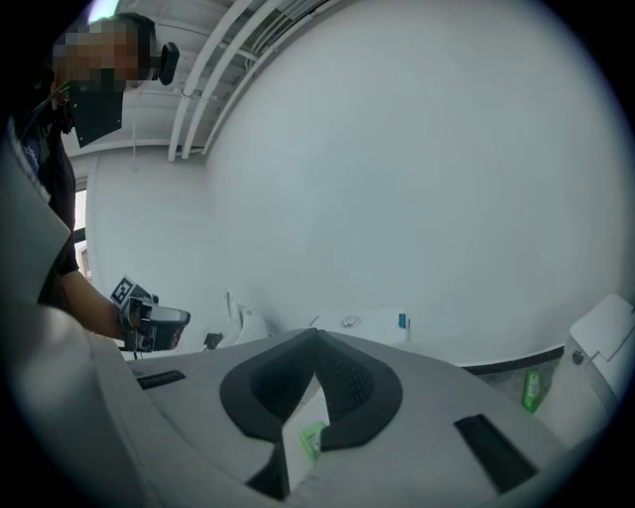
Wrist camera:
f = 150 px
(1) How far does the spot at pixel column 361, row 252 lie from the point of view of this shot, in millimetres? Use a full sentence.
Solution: From where the picture was taken, the spot at pixel column 361, row 252 is about 854 millimetres away.
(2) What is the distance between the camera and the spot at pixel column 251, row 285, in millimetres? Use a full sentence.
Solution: The estimated depth of the spot at pixel column 251, row 285 from the camera is 1729 millimetres.
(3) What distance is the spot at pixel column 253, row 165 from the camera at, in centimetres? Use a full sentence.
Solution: The range from the camera to the spot at pixel column 253, row 165 is 129 centimetres.
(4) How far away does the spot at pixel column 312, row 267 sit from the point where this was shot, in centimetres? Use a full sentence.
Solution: The spot at pixel column 312, row 267 sits 110 centimetres from the camera.
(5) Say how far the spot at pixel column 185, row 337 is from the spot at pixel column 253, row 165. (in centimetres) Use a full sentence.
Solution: In the real scene, the spot at pixel column 185, row 337 and the spot at pixel column 253, row 165 are separated by 235 centimetres, point to point.
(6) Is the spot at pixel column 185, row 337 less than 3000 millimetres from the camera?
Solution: Yes.
